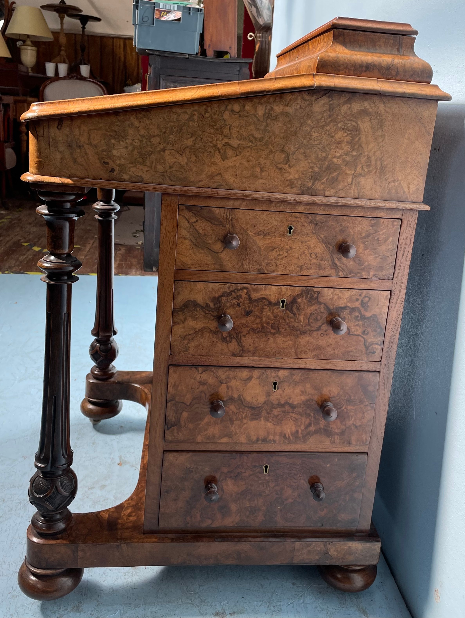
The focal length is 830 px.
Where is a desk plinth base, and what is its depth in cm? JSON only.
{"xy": [179, 549], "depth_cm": 124.7}
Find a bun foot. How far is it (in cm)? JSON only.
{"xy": [47, 581], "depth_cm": 123.8}
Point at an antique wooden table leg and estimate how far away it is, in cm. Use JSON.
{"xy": [55, 392], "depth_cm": 119.9}
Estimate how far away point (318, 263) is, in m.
1.168
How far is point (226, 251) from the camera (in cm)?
115.1
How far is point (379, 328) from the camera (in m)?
1.203
